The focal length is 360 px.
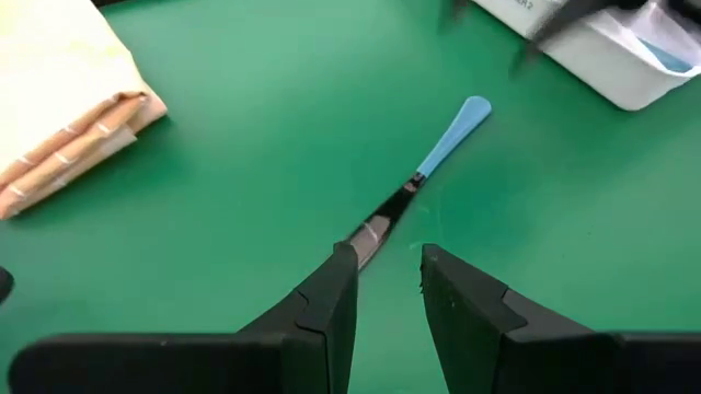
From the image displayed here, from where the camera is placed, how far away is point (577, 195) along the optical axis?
0.255 meters

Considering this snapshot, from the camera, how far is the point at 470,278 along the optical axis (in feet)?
0.262

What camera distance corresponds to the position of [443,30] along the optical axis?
35.1 cm

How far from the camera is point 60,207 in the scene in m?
0.230

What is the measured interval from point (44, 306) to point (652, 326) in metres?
0.351

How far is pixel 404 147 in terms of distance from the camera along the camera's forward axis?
27.1 centimetres

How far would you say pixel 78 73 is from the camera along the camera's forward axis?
246 millimetres

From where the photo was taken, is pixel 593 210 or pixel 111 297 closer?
pixel 111 297

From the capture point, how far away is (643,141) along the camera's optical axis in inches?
11.23

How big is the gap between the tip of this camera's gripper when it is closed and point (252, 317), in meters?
0.123

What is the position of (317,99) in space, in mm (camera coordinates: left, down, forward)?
(30, -85, 293)

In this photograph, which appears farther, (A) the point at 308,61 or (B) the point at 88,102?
(A) the point at 308,61

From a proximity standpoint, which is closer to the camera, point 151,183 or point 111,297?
point 111,297

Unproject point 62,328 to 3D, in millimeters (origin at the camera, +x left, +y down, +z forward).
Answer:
(159, 70, 191)

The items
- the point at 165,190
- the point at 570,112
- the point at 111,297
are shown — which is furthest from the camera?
the point at 570,112

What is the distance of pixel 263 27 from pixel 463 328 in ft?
1.141

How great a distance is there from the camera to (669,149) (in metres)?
0.282

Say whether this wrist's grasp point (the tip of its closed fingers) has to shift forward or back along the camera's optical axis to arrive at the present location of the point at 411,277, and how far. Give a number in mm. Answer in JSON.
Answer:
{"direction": "forward", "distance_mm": 108}

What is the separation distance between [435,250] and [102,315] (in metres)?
0.196

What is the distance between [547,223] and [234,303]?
209 millimetres

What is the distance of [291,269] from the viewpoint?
216mm

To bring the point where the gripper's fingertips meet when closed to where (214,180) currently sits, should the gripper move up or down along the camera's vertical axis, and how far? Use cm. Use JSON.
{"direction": "up", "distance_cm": 3.4}

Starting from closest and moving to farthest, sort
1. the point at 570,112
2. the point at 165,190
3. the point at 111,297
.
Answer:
the point at 111,297 → the point at 165,190 → the point at 570,112

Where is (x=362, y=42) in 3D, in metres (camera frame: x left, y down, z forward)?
(-0.008, -0.151, 0.335)

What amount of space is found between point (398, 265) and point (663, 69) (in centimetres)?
24.0

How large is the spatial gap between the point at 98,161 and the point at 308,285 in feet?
0.779

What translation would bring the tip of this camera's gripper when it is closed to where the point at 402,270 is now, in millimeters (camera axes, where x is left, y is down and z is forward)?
(-20, 24, 110)
